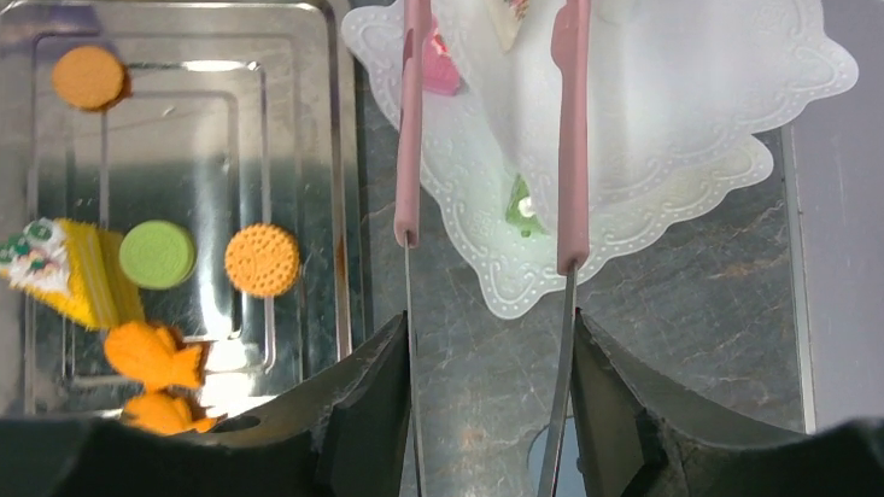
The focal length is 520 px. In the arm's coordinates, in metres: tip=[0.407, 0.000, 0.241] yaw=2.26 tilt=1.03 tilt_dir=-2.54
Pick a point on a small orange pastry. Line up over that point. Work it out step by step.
Small orange pastry: at (147, 360)
Where the gripper would land: (454, 333)
Error right in the picture ~ -0.199 m
Error up in the picture ~ -0.018 m
Picture right, in the arm's axes = (cos(yaw), sin(yaw)) = (cos(2.26), sin(2.26)) = (-0.636, 0.772)
Picture up, in the arm's axes = (-sin(yaw), cos(yaw)) = (-0.772, -0.636)
Move = error right * picture right + error up * picture up = -0.199 * (-0.636, 0.772) + (-0.018) * (-0.772, -0.636) = (0.140, -0.142) m
New position = tip + move = (0.407, 0.000) + (0.140, -0.142) = (0.547, -0.142) m
Length of the move = sqrt(0.140**2 + (-0.142)**2) = 0.199 m
Lined up already (within 0.02 m)? 0.199 >= 0.02, so no
